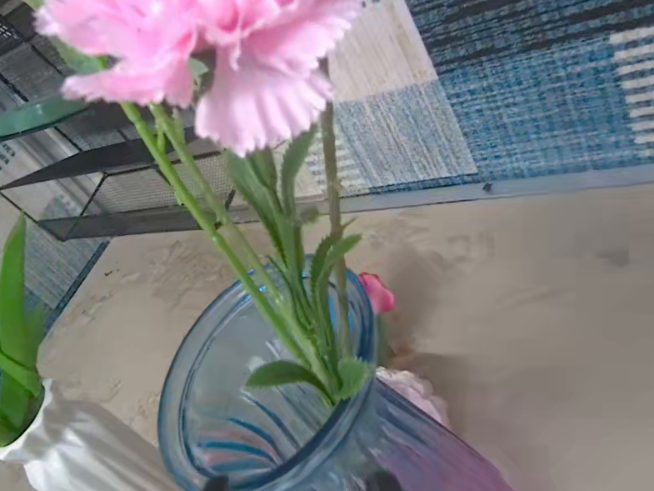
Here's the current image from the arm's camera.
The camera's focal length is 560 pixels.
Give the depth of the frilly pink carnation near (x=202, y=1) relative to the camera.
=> 10.3 centimetres
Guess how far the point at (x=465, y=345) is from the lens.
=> 45.9 centimetres
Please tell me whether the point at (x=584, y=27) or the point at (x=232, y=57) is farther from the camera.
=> the point at (x=584, y=27)
